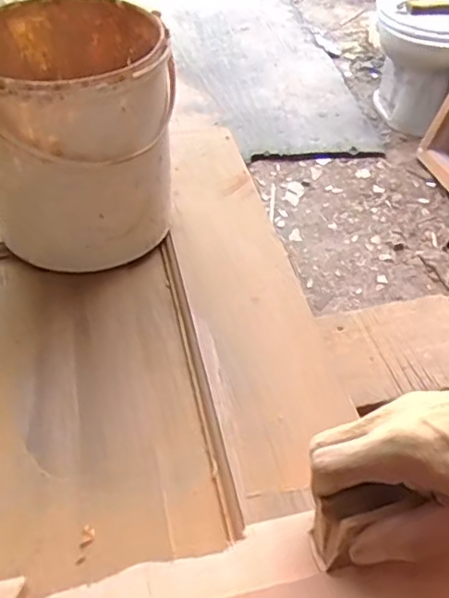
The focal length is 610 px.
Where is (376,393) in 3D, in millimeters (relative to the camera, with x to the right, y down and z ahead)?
(127, 78, 518)

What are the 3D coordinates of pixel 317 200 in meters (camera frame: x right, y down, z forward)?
(0.311, -0.332, 2.045)

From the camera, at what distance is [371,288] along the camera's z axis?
68.86 inches

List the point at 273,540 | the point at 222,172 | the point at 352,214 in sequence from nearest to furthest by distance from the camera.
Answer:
the point at 273,540
the point at 222,172
the point at 352,214

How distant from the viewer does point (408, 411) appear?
34.8cm

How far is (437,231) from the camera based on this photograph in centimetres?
197.9

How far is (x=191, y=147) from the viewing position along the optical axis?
708mm

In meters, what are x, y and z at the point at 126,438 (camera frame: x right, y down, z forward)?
(-0.072, 0.102, 0.452)

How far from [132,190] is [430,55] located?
233.6 cm

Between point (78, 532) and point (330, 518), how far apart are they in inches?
6.40

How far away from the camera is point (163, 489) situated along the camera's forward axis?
1.392 ft

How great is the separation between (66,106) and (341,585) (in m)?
0.363

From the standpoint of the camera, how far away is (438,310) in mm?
590

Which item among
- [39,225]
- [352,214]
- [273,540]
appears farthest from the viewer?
[352,214]

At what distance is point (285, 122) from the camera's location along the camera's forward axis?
2442 millimetres

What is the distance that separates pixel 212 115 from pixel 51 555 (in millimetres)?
2325

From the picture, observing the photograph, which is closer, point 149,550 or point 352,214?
point 149,550

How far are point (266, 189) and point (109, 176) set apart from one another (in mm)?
1637

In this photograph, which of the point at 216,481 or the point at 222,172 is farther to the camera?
the point at 222,172

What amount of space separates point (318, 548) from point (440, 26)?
7.708 ft

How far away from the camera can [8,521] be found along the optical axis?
0.400m

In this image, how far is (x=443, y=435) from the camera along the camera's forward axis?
1.066ft

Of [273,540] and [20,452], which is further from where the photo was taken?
[20,452]
